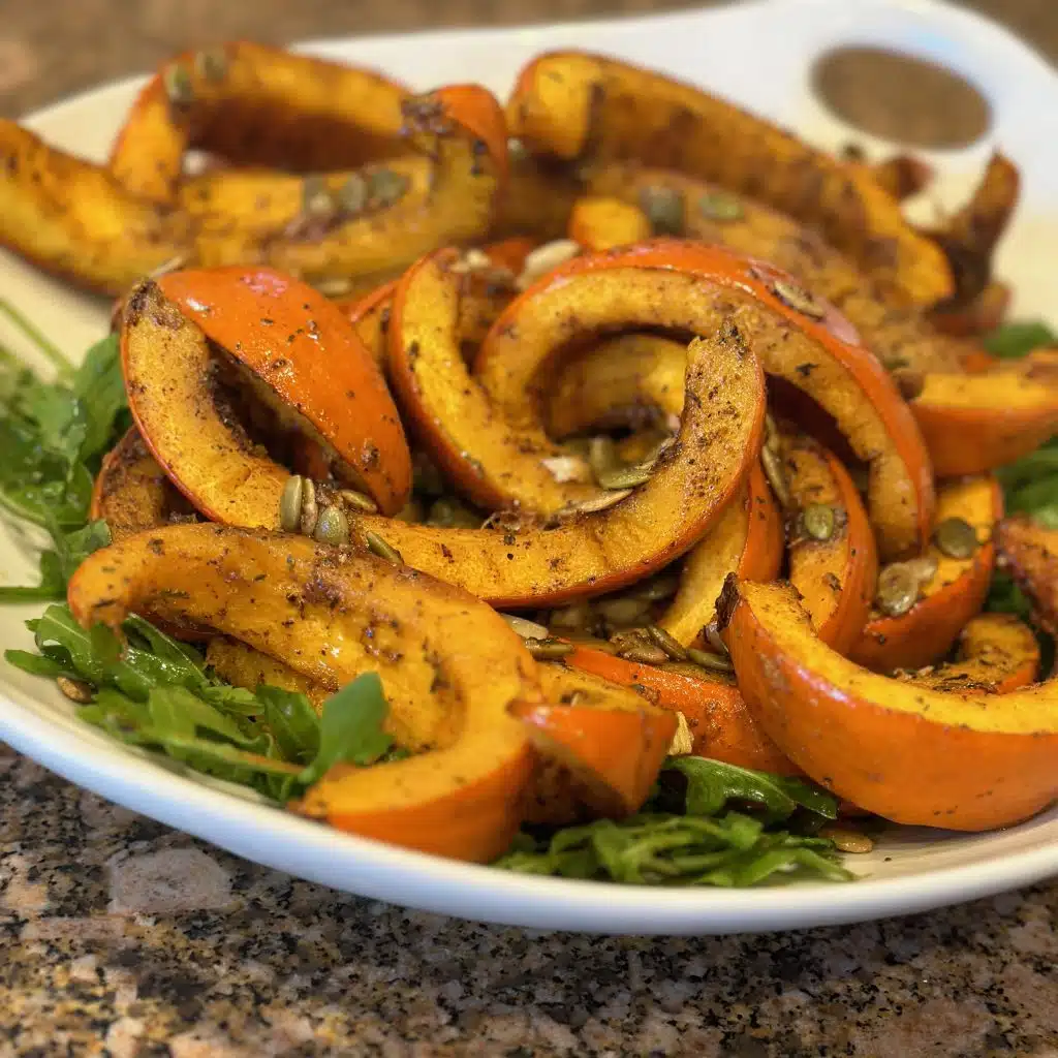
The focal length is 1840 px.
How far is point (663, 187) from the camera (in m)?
0.518
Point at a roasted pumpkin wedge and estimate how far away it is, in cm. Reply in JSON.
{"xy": [345, 646], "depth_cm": 38.8}
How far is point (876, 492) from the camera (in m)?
0.447
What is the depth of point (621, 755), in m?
0.362
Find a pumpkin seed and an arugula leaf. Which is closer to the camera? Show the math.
Pumpkin seed: at (776, 476), depth ≈ 43.8 cm
Arugula leaf: at (747, 788), depth ≈ 39.7 cm
Comparison: 39.7 < 43.8
Closer to the camera: arugula leaf
